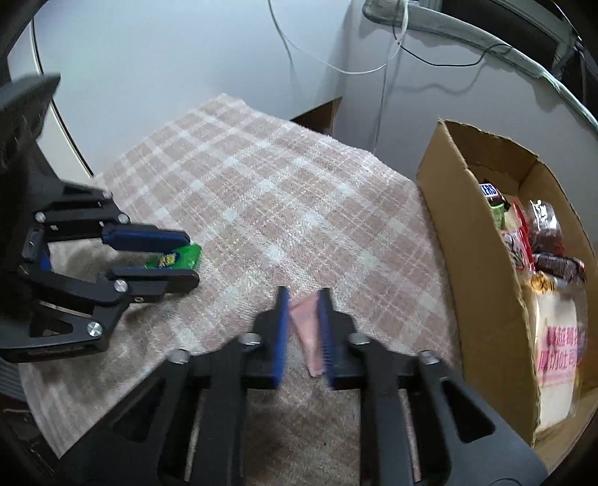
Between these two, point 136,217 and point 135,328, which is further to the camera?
point 136,217

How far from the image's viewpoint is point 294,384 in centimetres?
10.3

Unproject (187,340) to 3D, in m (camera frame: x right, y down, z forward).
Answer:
(-0.066, 0.061, 0.113)

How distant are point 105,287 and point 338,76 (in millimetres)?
647

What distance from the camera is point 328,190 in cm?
17.4

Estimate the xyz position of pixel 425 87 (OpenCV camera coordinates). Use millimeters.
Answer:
(293, -347, 397)

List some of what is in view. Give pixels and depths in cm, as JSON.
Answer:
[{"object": "pink packet", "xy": [308, 332], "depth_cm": 11.8}, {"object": "green candy packet", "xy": [179, 257], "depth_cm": 13.2}, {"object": "cardboard box", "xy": [471, 261], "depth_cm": 10.5}]

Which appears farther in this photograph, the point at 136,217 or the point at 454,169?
the point at 136,217

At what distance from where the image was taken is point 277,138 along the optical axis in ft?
0.70

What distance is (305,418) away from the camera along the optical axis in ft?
0.30

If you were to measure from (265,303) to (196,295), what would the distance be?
45 millimetres

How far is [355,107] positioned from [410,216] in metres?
0.54

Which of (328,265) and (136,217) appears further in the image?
(136,217)

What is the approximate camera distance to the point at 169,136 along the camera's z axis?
8.98 inches

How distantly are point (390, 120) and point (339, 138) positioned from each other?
0.20 m

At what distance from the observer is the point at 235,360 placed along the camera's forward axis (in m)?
0.06

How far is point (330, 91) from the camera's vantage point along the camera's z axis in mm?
524

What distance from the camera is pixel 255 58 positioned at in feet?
1.00
